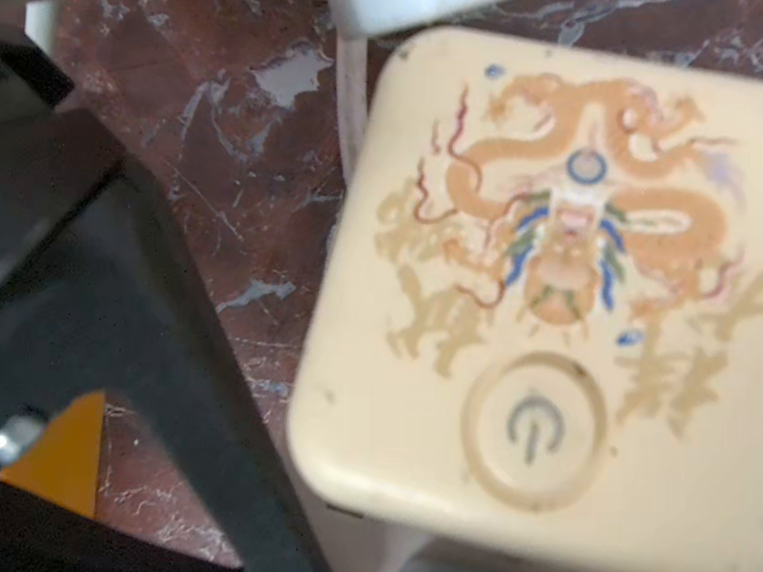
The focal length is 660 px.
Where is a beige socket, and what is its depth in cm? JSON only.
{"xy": [553, 385], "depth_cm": 7.5}
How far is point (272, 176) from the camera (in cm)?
17.9
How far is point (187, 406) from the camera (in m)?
0.084
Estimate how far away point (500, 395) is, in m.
0.076
